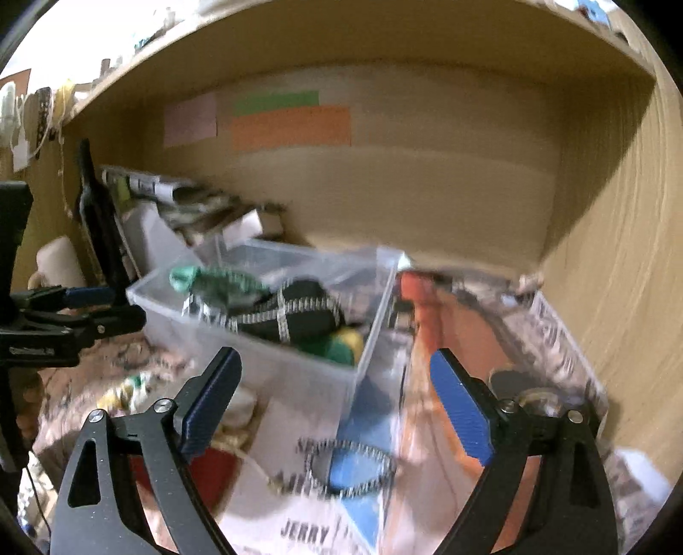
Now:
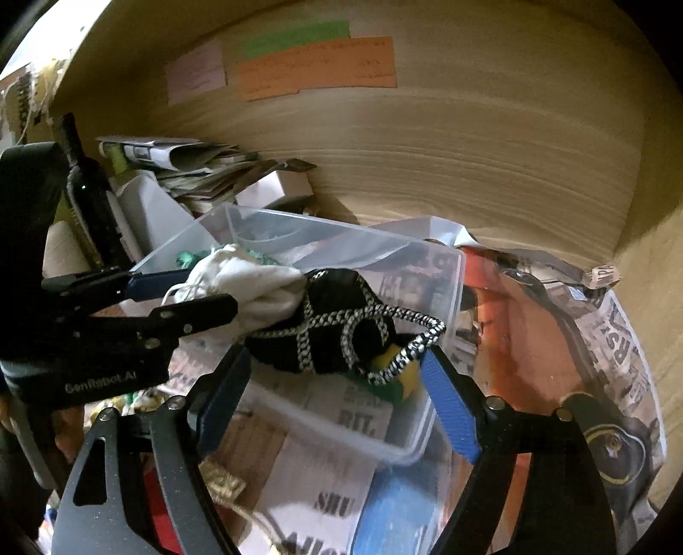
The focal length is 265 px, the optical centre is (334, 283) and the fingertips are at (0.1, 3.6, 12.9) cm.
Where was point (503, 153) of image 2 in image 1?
[438, 193]
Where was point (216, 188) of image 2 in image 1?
[206, 223]
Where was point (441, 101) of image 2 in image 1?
[387, 155]
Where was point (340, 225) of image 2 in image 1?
[305, 254]
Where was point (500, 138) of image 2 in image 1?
[435, 181]
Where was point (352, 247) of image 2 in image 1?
[315, 271]
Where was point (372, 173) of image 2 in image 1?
[332, 215]
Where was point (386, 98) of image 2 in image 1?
[344, 154]
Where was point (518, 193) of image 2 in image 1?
[447, 222]
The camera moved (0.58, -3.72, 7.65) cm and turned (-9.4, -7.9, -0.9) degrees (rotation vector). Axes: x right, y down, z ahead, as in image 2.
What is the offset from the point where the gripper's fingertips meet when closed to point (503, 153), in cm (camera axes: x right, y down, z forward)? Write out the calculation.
In image 1: (438, 193)
Lens distortion: too large to triangulate
Depth ≈ 21.5 cm
Right of the camera ≈ 18.1 cm
Down from the camera ≈ -13.9 cm
From the fingertips = (right, down, depth) - fingertips = (18.1, -13.9, 21.5) - (0.1, 3.6, 12.9) = (18.0, -17.5, 8.6) cm
Is that point where the fingertips would close? no
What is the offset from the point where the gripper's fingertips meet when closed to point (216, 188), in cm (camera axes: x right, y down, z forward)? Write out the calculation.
In image 1: (206, 223)
Lens distortion: significant, but it mostly cancels in the depth
Without the rotation = (206, 223) rotated by (9.4, 7.9, 0.9) degrees = (245, 178)
Shift in x = 245 - 216 = 29 px
Pixels from centre = 245 - 334 = -89 px
Depth = (focal length * move right - pixels from centre * move ahead) / shift = (265 * 0.58 - (-89) * 7.65) / 29 = (153.7 - (-680.85)) / 29 = 834.55 / 29 = 28.8 cm
Right of the camera ≈ -14.6 cm
Down from the camera ≈ -11.7 cm
From the fingertips = (right, down, depth) - fingertips = (-14.6, -11.7, 28.8) - (0.1, 3.6, 12.9) = (-14.7, -15.3, 15.9) cm
Is that point where the fingertips would close? no
